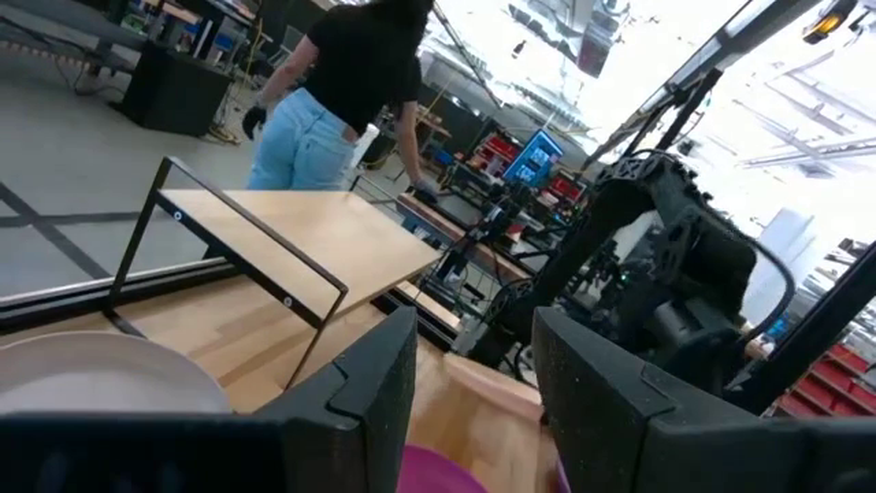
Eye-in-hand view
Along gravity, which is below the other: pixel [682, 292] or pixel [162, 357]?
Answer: Pixel [162, 357]
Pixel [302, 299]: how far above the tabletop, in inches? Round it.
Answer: 6 inches
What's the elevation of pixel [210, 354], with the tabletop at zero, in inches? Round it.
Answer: 0 inches
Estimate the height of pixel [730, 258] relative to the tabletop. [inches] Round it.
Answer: 14 inches
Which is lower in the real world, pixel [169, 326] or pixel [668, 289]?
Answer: Pixel [169, 326]
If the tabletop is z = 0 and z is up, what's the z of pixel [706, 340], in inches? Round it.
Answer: 12 inches
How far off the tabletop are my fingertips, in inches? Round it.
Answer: 12 inches
